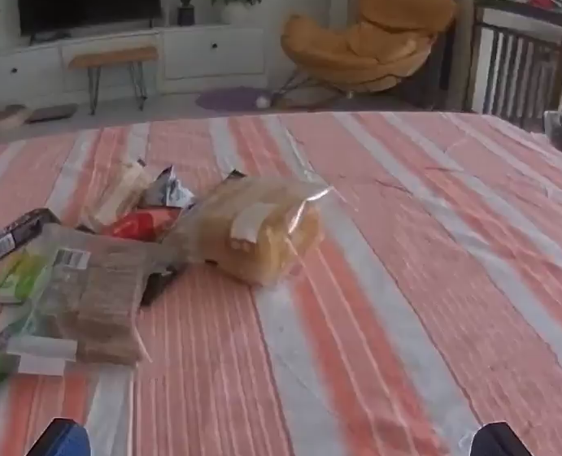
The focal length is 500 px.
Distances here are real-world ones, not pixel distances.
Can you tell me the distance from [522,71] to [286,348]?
85.87 inches

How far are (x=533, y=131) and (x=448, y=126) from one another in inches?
61.37

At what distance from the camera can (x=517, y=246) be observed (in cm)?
42.6

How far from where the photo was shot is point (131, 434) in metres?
0.24

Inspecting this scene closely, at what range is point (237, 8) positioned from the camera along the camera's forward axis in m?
2.81

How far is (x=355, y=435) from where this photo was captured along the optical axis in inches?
9.69

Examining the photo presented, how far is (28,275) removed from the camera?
1.118 ft

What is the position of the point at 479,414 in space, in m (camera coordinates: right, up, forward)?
(0.114, -0.104, 0.257)

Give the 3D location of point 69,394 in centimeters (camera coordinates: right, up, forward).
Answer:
(-12.4, -9.5, 26.3)

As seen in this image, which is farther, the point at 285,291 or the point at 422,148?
the point at 422,148

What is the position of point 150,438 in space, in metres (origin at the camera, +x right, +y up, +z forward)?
(-0.069, -0.109, 0.240)

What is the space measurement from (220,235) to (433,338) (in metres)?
0.16

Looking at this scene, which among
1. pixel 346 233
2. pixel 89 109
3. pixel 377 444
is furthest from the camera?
pixel 89 109

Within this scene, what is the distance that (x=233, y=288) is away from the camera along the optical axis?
1.179 feet

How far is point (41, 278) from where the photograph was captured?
307 millimetres

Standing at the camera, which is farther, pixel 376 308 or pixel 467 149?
pixel 467 149

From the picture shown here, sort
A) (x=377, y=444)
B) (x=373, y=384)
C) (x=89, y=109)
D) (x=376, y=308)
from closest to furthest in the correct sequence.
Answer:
(x=377, y=444) < (x=373, y=384) < (x=376, y=308) < (x=89, y=109)

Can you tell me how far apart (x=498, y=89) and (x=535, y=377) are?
2.28 metres

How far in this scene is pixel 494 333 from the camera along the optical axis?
1.049ft

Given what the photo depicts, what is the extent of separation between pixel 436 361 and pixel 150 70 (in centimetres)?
276.0

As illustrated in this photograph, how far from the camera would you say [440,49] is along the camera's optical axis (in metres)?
2.53

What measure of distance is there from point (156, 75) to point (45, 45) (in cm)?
68.6

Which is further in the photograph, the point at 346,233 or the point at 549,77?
the point at 549,77
